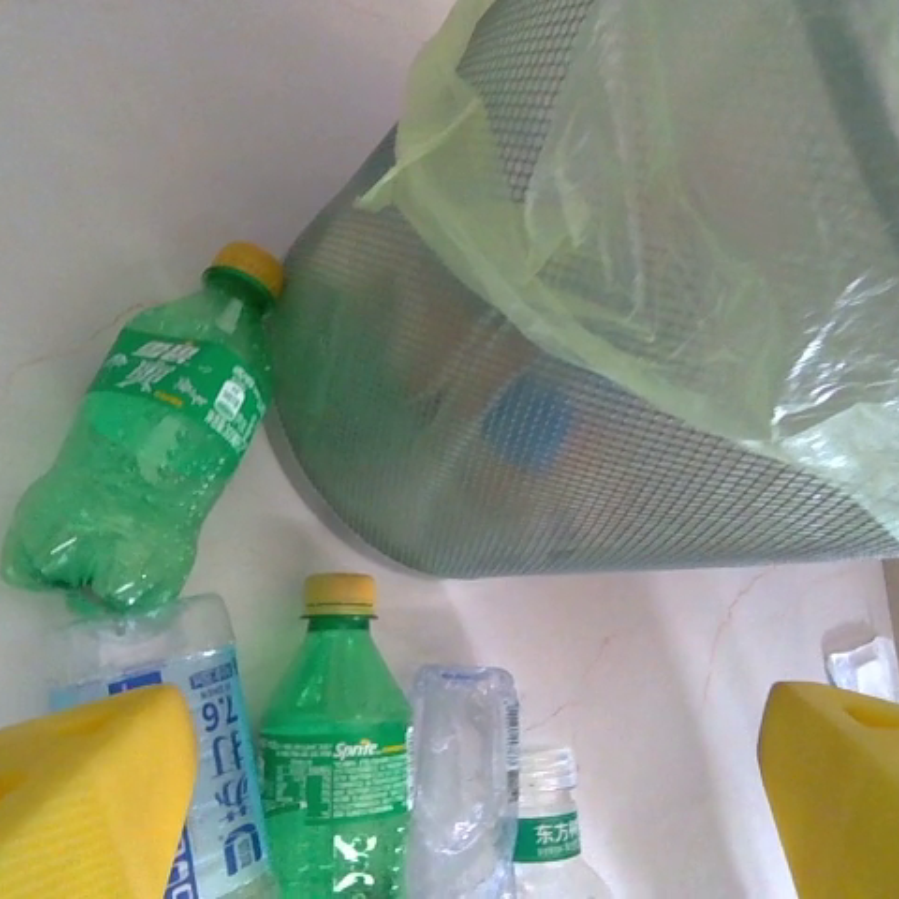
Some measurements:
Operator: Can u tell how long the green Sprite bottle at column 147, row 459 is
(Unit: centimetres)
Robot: around 16.2 centimeters
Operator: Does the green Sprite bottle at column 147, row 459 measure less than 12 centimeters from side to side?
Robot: yes
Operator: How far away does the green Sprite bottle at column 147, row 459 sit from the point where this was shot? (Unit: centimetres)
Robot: around 25.4 centimeters
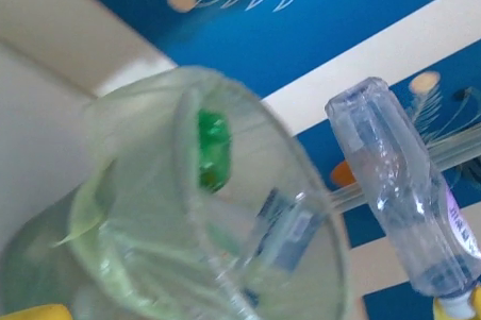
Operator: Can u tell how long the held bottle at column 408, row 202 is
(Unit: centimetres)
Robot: around 18.5 centimeters
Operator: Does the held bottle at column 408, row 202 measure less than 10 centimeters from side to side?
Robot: yes
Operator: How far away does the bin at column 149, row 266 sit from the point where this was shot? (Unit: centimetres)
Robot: around 28.8 centimeters
